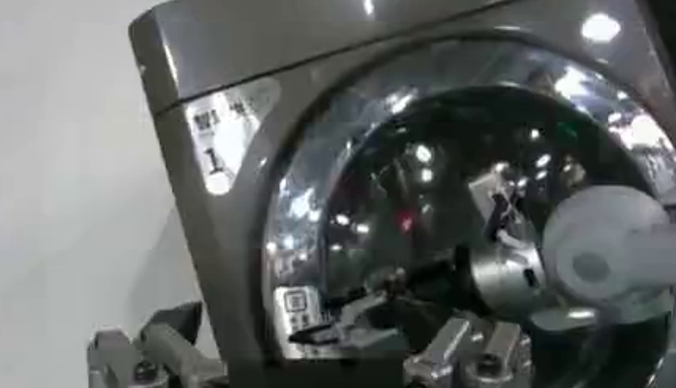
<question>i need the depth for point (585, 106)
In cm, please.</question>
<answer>Point (585, 106) sits about 69cm away.</answer>
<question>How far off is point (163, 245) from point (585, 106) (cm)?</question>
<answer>It comes to 102cm.</answer>
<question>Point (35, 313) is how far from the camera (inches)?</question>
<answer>49in.</answer>
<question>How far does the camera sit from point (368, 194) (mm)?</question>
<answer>It's 675mm away.</answer>
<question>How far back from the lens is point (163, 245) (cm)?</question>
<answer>It's roughly 132cm from the lens.</answer>
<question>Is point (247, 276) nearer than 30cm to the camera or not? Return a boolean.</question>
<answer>False</answer>
